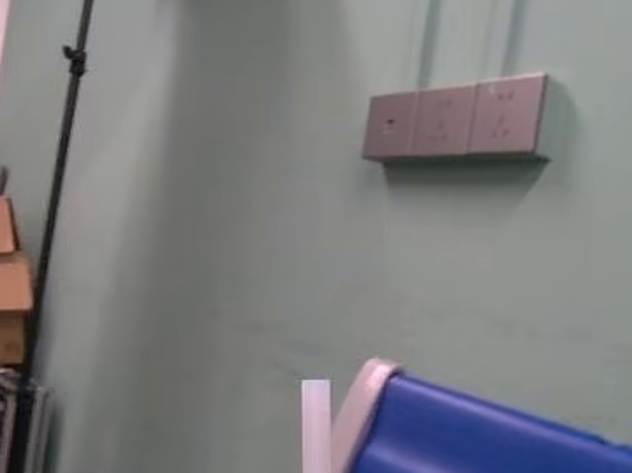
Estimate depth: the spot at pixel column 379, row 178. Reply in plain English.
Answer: Somewhere near 99 cm.
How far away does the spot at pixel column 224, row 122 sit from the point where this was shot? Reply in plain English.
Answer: About 131 cm from the camera.
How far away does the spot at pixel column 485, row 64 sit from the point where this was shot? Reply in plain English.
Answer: That's 88 cm.
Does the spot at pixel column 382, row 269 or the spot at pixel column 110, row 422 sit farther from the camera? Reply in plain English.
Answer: That would be the spot at pixel column 110, row 422.
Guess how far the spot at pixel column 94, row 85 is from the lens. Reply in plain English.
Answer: It's 181 cm away.
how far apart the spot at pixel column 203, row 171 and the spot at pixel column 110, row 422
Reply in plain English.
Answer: The distance is about 61 cm.
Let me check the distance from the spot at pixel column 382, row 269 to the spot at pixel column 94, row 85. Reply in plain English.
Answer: 118 cm
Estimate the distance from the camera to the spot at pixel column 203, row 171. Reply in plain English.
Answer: I'd estimate 134 cm.
